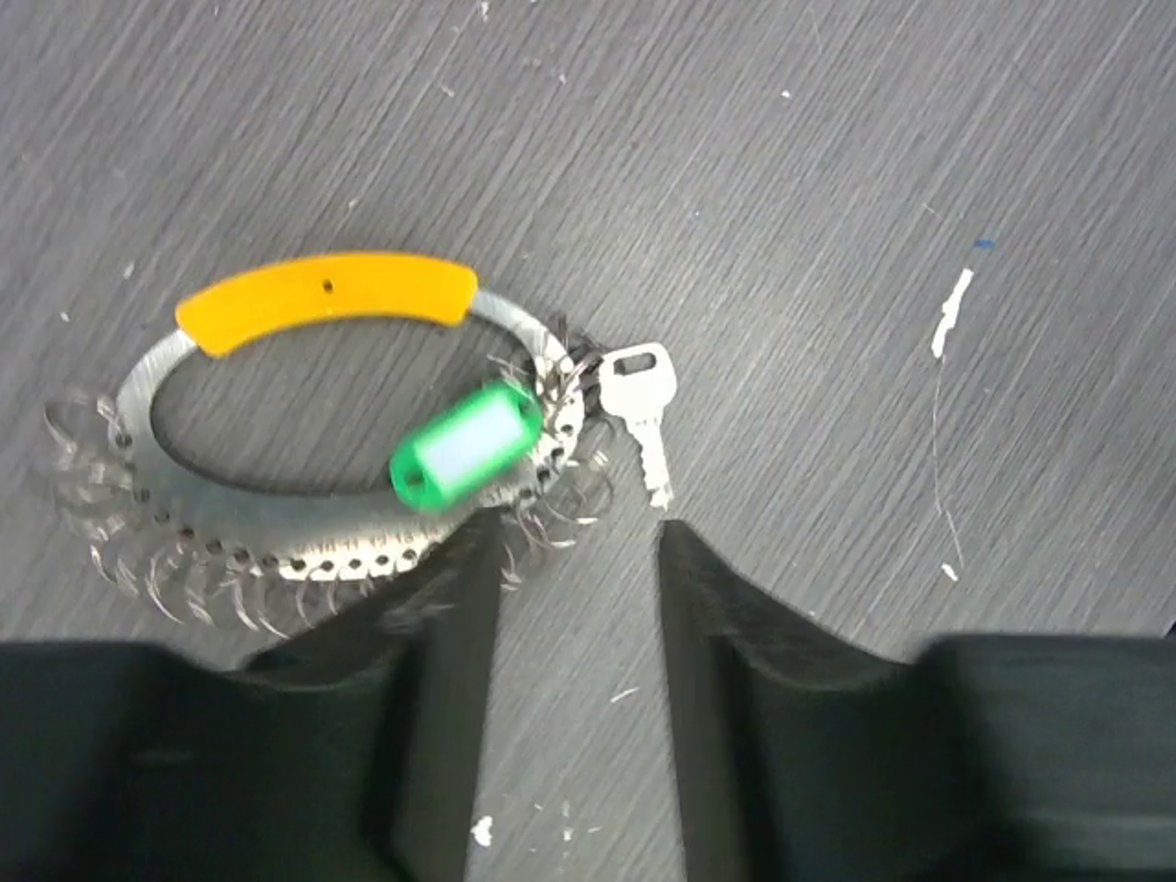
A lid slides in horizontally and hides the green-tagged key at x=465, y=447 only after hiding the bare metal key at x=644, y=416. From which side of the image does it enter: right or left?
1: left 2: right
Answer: 2
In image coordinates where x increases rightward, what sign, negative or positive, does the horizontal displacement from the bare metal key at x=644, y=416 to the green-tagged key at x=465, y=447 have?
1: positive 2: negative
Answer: 2
